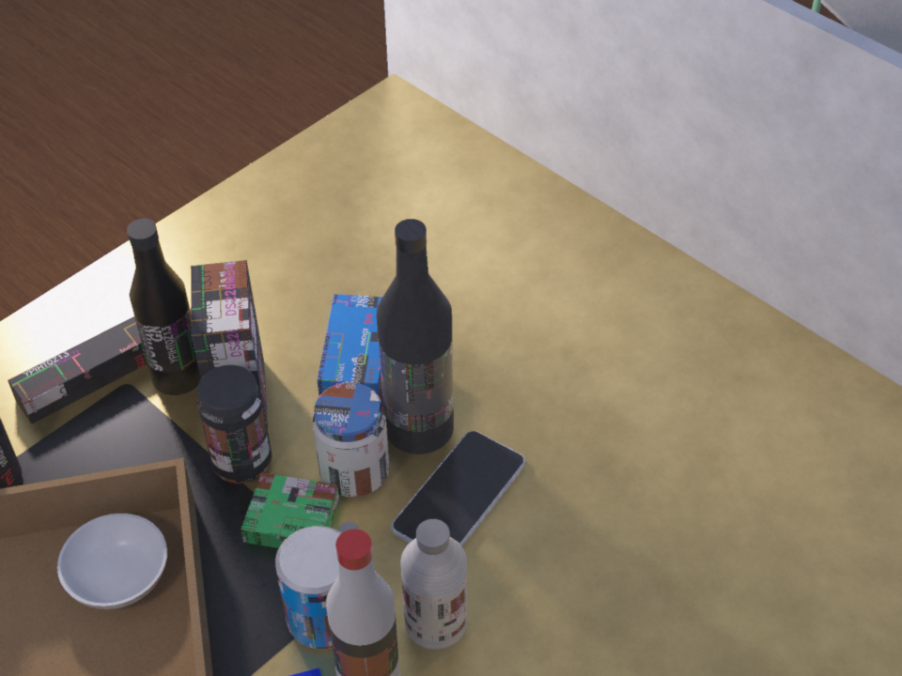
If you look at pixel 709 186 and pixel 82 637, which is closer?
pixel 82 637

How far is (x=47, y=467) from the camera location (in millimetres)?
1499

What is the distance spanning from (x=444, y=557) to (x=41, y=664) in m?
0.413

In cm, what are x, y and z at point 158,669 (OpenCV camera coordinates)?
(-28.0, 31.8, 133.4)

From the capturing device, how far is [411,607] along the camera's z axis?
131.0cm

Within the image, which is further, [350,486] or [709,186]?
[709,186]

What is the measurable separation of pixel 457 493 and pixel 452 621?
17.7 centimetres

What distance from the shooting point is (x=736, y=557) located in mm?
1415

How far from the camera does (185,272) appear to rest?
169.0cm

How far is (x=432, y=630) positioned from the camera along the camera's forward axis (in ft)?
4.339

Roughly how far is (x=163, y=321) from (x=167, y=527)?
216 millimetres

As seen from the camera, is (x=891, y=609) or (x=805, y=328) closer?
(x=891, y=609)

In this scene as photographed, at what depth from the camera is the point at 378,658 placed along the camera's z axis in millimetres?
1250

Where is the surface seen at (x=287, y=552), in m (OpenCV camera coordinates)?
(-0.152, 0.200, 1.294)

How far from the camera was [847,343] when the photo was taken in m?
1.586

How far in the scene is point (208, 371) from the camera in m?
1.446

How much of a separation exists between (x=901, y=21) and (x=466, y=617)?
3.546ft
